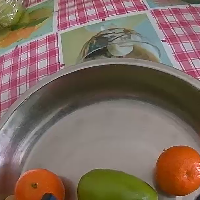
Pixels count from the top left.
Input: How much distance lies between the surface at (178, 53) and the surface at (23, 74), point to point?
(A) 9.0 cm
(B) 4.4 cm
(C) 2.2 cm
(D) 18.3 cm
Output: (D)
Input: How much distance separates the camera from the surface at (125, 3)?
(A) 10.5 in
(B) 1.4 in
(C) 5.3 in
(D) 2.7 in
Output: (A)
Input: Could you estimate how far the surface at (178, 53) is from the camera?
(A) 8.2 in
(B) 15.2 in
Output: (A)
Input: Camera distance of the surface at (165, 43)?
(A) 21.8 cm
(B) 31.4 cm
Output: (A)
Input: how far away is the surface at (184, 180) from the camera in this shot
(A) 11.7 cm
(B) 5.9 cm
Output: (A)
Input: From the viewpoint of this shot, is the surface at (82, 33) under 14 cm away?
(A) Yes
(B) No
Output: (B)
